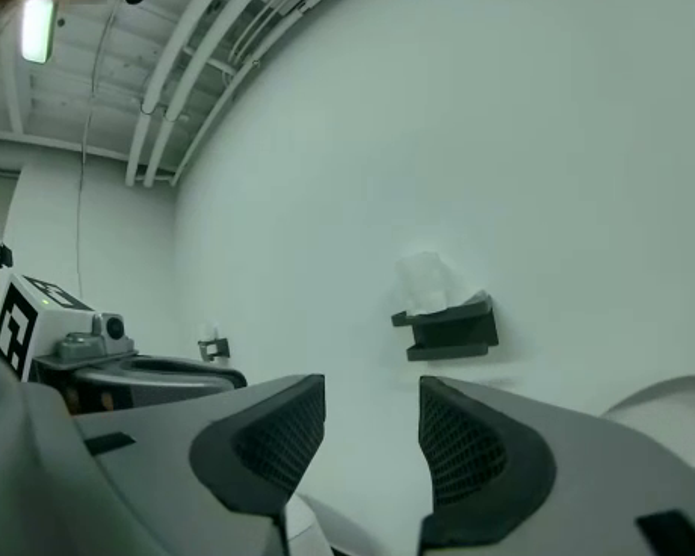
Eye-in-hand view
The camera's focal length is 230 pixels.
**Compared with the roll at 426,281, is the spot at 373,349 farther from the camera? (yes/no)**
yes

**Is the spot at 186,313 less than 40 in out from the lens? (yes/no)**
no

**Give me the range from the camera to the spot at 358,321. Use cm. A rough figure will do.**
56 cm

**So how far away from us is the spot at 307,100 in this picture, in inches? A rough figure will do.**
28 in

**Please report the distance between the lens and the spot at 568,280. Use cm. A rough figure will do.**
29 cm

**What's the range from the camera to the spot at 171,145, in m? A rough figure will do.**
1.71 m

